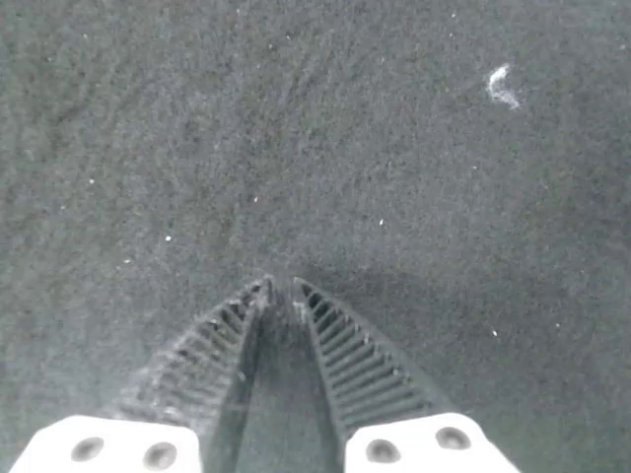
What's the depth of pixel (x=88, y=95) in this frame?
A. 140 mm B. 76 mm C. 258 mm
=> A. 140 mm
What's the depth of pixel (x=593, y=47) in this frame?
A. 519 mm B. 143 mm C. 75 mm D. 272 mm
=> B. 143 mm
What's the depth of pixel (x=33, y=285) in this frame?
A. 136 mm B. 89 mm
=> A. 136 mm
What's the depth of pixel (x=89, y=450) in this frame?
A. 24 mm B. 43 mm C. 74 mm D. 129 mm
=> C. 74 mm
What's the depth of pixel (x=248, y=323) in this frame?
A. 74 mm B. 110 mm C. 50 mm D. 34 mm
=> B. 110 mm
